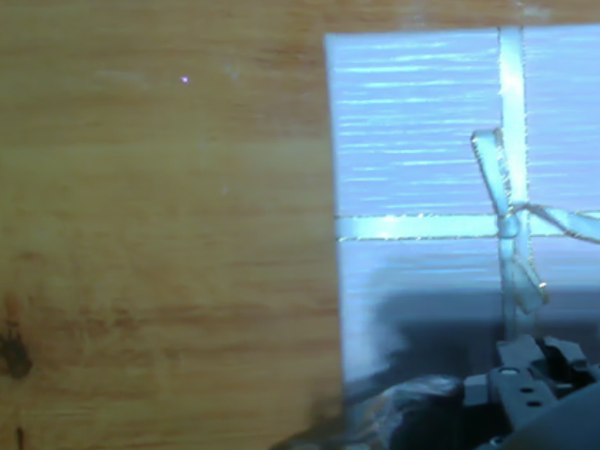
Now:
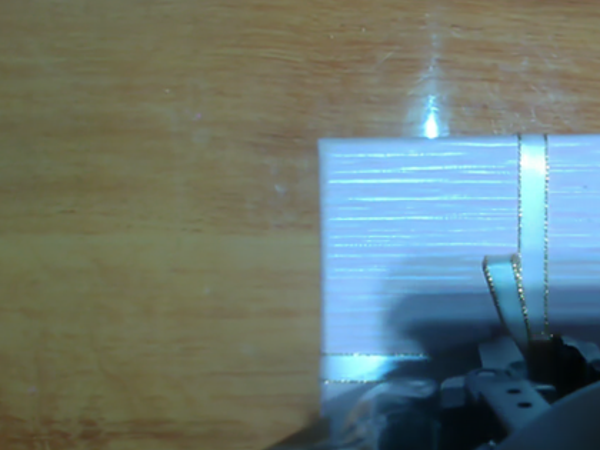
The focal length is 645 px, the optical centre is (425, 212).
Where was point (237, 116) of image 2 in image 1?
[245, 34]
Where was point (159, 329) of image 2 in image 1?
[182, 226]
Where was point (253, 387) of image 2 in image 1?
[268, 276]
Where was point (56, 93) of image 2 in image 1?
[79, 17]
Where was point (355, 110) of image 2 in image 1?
[350, 27]
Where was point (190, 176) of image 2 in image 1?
[204, 89]
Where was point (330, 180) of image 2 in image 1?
[330, 90]
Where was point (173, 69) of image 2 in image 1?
out of view
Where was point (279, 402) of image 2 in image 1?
[291, 287]
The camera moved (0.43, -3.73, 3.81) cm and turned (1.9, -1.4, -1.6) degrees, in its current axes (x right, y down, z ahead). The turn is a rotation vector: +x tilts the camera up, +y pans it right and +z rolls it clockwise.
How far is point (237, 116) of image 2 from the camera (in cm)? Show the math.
Same point in image 1: (245, 34)
Lens distortion: small
Corrected for the turn = (245, 34) rotated by (-1.9, 1.4, 1.6) degrees = (268, 53)
Disparity in y = 53 - 116 = -63 px
Pixels from centre = 53 - 212 = -159 px
Depth = (focal length * move down - pixels from centre * move ahead) / disparity = (645 * (-3.73) - (-159) * 3.81) / (-63) = (-2405.85 - (-605.79)) / (-63) = -1800.06 / (-63) = 28.6 cm
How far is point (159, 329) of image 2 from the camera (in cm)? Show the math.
Same point in image 1: (182, 226)
Lens distortion: small
Corrected for the turn = (182, 226) rotated by (-1.9, 1.4, 1.6) degrees = (199, 241)
Disparity in y = 241 - 329 = -88 px
Pixels from centre = 241 - 212 = 29 px
Depth = (focal length * move down - pixels from centre * move ahead) / disparity = (645 * (-3.73) - 29 * 3.81) / (-88) = (-2405.85 - 110.49) / (-88) = -2516.34 / (-88) = 28.6 cm
